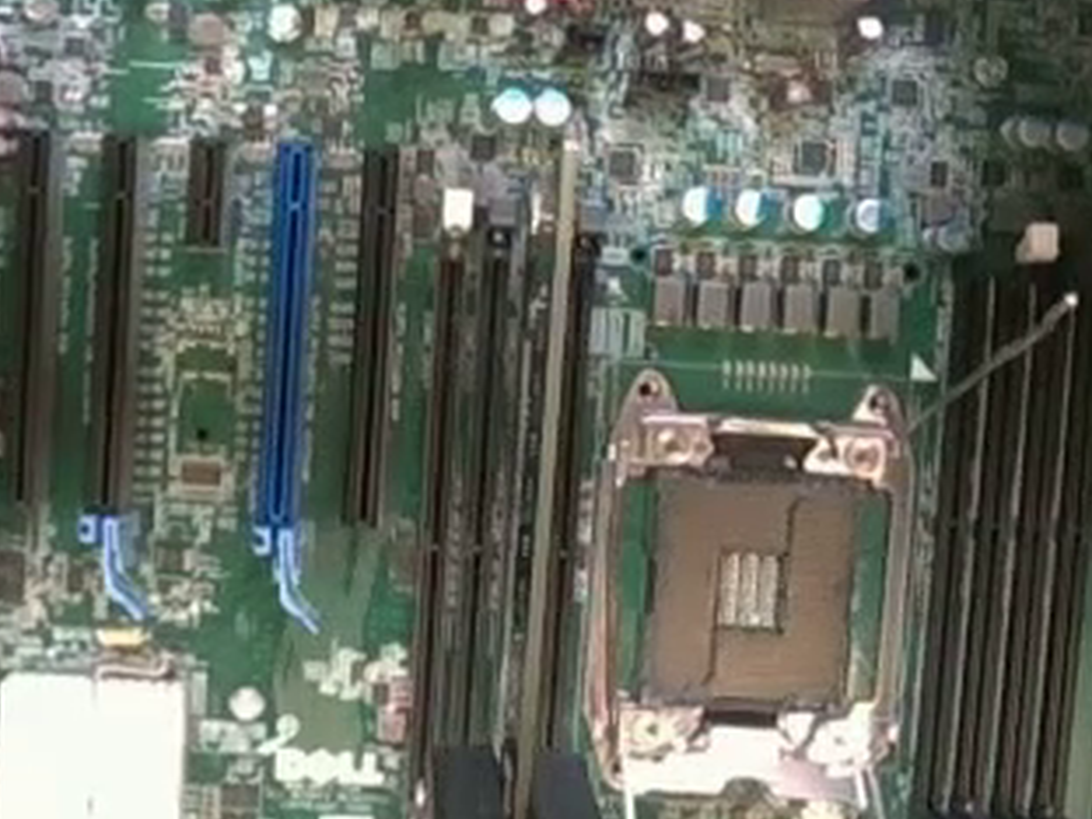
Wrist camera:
Is the square processor socket at x=754, y=582 small enough across to fit a 10 cm opening? True or false?
=> True
Find the distance between the square processor socket at x=754, y=582 and the camera. [cm] Just the number.
=> 33.5
